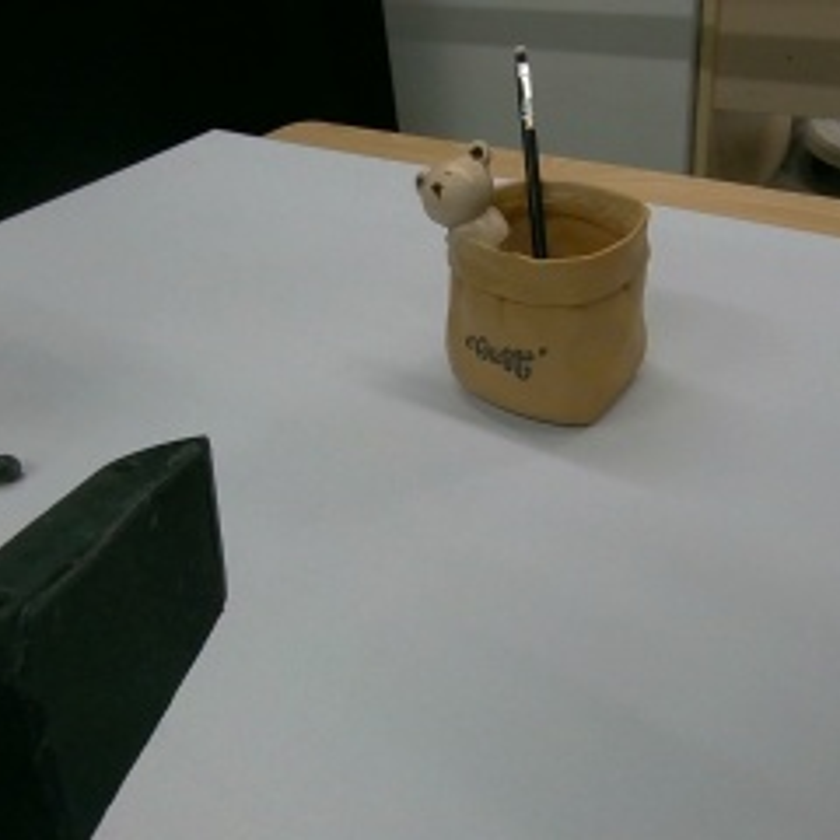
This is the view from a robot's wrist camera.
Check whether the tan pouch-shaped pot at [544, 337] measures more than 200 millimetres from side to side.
Nope.
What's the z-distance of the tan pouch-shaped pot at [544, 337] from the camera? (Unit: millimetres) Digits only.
284
